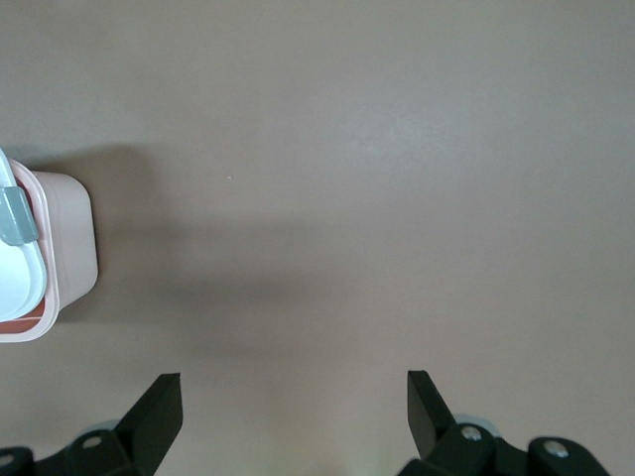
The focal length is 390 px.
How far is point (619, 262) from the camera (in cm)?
57.9
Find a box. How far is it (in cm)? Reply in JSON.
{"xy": [56, 249], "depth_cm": 48.0}
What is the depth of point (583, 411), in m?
0.623
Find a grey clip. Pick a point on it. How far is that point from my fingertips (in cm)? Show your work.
Where the fingertips would meet: at (294, 379), depth ≈ 16.4 cm
Grey clip: at (17, 216), depth ≈ 43.7 cm
Forward = object depth − fingertip depth = 43.7 − 16.4 = 27.3 cm
Right of the fingertips ≈ -33.7 cm
Down from the fingertips ≈ -8.6 cm
Straight-line distance = √(forward² + right² + down²) = √(27.3² + (-33.7)² + (-8.6)²) = 44.2 cm
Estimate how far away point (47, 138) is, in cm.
58.1
